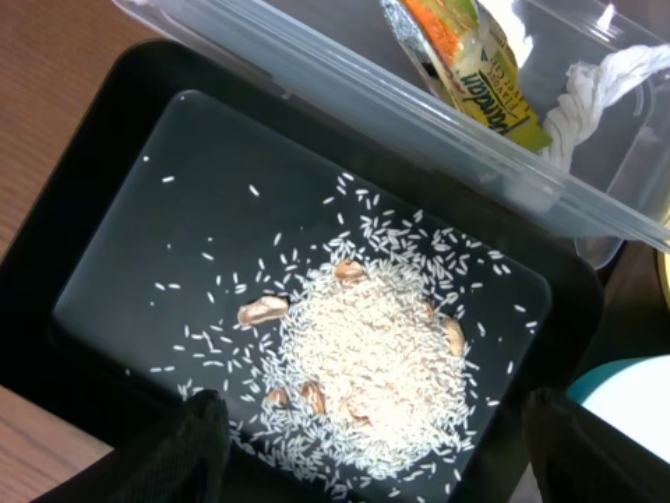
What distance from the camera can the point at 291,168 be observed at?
10.32 inches

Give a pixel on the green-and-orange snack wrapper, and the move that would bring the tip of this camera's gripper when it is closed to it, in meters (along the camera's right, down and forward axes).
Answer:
(482, 70), offset (0.070, -0.129, 0.138)

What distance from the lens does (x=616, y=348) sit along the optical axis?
24.4 centimetres

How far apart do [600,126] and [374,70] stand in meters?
0.17

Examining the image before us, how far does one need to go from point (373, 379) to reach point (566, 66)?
210 mm

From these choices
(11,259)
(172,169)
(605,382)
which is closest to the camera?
(605,382)

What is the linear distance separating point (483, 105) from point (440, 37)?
0.139 feet

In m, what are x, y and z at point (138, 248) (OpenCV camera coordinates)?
(-0.111, -0.002, 0.268)

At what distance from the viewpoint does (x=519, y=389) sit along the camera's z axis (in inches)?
9.67

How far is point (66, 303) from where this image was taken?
27.1cm

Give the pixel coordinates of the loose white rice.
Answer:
[370, 351]

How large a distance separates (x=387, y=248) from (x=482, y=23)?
0.13 metres

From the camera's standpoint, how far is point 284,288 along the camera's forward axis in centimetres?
25.9

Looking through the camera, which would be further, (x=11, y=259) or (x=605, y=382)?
(x=11, y=259)

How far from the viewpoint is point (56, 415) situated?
8.74 inches

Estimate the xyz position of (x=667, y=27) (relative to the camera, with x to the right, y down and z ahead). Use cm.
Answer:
(18.3, -12.4, 23.3)

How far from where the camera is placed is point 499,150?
154mm

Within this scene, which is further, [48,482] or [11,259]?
[48,482]

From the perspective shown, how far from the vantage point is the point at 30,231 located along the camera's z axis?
238 millimetres

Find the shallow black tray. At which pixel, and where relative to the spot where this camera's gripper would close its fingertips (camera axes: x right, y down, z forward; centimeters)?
[106,266], offset (-13.7, -2.6, 17.5)
